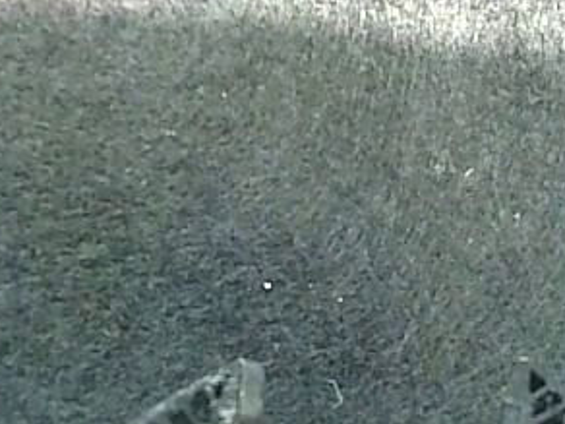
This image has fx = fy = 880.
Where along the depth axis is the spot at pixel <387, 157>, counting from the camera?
15.8 cm or so.
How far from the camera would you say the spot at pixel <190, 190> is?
I'd say 15.0 cm.
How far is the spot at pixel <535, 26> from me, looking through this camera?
16.8 cm, roughly.
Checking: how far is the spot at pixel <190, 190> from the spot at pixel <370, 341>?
About 4.1 cm, straight-line.
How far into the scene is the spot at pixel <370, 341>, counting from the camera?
Roughly 15.4 cm from the viewpoint.
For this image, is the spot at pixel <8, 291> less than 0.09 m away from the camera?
No
